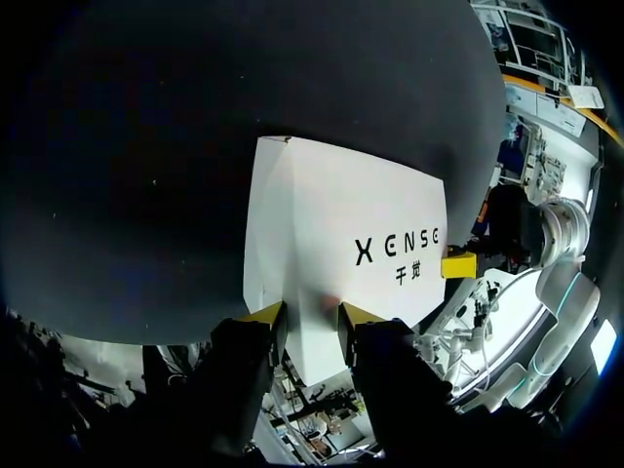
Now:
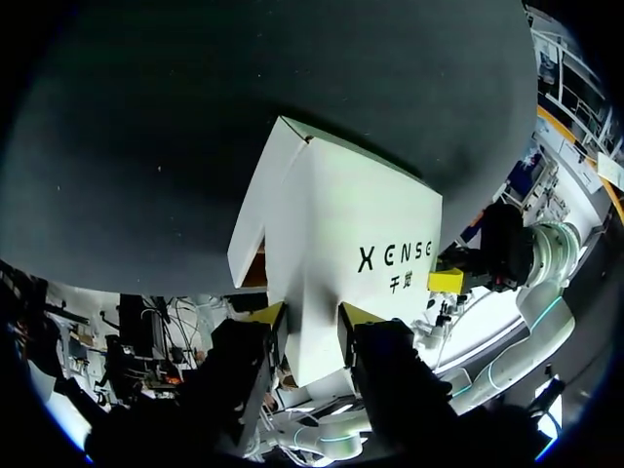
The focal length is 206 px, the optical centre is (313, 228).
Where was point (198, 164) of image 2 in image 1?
[193, 186]
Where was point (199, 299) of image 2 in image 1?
hidden
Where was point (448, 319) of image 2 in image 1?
[485, 316]
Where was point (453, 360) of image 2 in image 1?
[499, 357]
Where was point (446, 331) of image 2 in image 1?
[486, 331]
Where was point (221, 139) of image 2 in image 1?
[213, 157]
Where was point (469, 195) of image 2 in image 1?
[468, 181]
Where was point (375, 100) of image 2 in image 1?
[350, 98]
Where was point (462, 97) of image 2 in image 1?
[429, 80]
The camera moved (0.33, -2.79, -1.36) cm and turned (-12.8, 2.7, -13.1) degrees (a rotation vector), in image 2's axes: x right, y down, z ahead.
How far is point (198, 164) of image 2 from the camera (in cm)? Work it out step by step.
In image 1: (193, 186)
Lens distortion: too large to triangulate
Depth by eye ≈ 11.7 cm
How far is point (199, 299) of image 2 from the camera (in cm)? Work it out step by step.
In image 1: hidden, so can't triangulate
Depth by eye ≈ 94.9 cm
